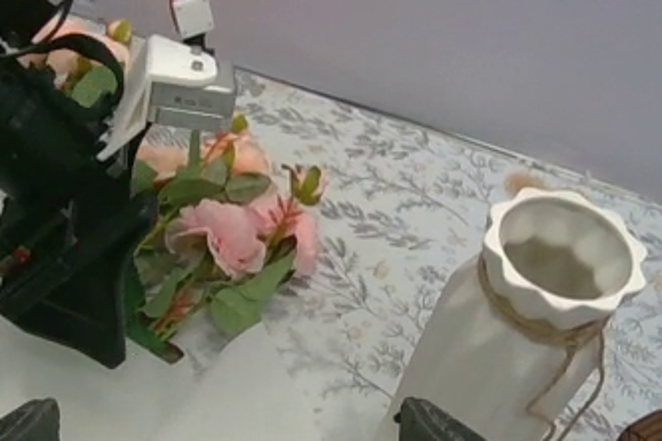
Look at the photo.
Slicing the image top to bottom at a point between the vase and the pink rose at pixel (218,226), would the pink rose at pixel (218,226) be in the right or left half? left
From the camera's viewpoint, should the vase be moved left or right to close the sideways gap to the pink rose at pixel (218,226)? left
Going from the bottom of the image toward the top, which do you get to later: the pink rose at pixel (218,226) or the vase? the pink rose
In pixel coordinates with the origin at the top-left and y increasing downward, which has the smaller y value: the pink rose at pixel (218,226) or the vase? the pink rose
